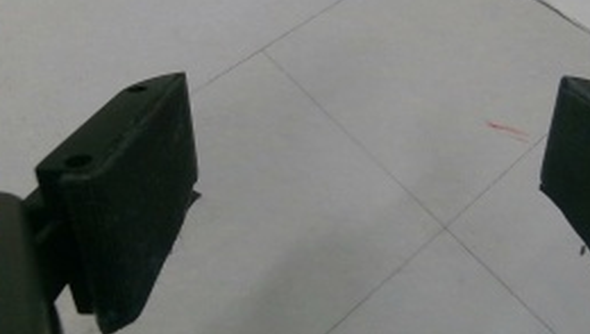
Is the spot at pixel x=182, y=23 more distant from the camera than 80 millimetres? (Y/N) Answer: Y.
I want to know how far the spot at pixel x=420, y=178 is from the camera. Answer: 152 millimetres.
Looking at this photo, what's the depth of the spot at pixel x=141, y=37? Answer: 191 millimetres.
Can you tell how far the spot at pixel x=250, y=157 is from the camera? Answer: 161 millimetres.
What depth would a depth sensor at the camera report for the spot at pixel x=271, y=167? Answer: 159 millimetres.
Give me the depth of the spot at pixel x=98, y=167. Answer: 75 millimetres.
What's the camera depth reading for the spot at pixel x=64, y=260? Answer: 77 millimetres.
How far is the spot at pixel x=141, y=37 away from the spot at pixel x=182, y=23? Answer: 16 millimetres.
